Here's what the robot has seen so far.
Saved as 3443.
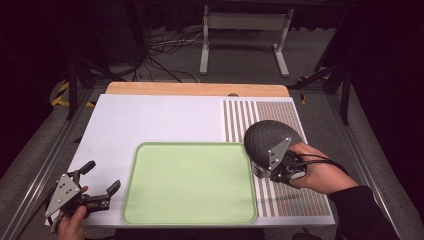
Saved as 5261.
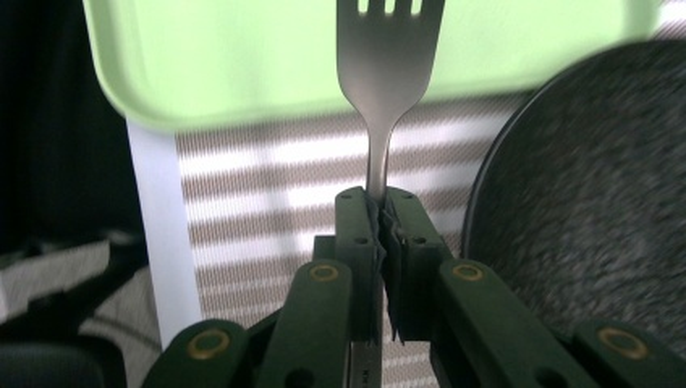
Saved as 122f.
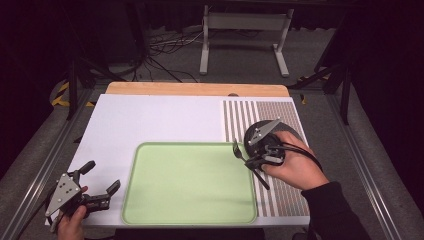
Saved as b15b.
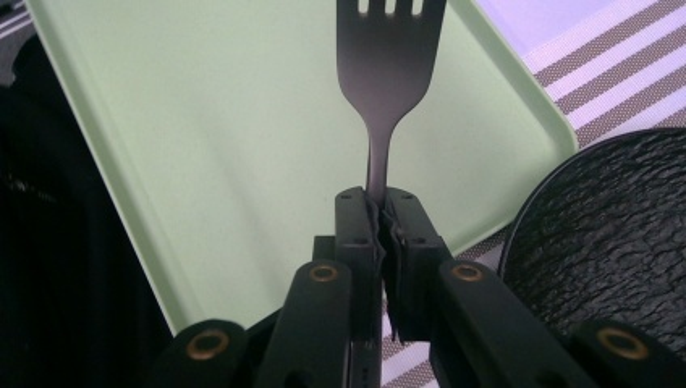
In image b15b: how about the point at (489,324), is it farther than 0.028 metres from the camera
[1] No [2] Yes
2

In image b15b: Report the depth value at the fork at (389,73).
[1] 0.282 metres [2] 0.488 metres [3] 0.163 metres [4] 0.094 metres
4

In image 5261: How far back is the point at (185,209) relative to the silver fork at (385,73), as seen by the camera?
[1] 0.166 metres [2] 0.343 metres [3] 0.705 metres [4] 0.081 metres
4

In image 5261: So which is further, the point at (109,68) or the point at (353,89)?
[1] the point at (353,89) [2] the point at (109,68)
2

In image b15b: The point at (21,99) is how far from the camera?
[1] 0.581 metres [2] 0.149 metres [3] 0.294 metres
3

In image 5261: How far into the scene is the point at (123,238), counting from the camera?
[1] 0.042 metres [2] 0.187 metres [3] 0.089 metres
2

